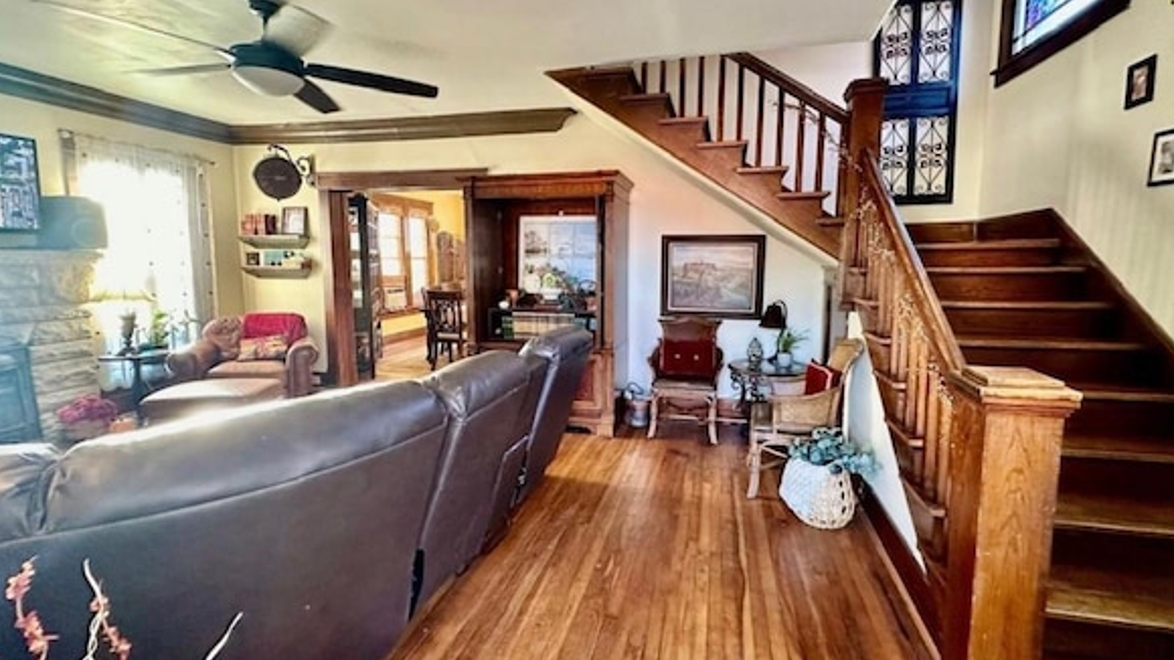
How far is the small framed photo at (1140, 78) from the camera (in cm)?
250.0
